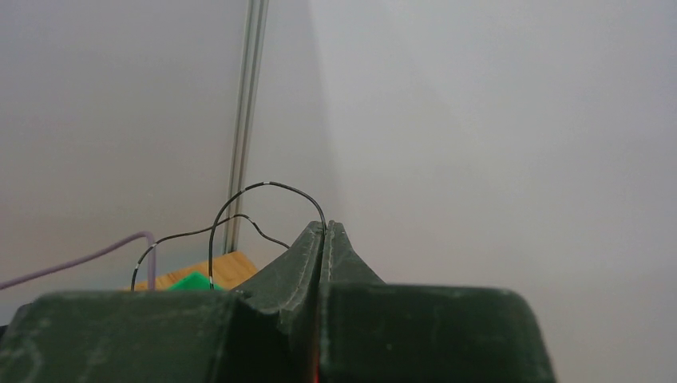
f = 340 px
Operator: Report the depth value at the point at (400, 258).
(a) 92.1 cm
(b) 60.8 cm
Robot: b
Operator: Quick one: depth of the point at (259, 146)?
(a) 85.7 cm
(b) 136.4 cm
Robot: a
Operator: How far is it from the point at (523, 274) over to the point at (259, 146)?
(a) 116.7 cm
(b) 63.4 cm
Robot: b
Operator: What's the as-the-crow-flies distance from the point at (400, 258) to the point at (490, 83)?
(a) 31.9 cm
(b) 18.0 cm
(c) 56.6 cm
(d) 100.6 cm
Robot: a
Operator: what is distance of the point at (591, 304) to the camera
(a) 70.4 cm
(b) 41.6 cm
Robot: b
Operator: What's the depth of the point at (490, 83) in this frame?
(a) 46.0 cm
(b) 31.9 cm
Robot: a
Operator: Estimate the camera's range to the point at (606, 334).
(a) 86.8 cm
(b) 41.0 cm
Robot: b
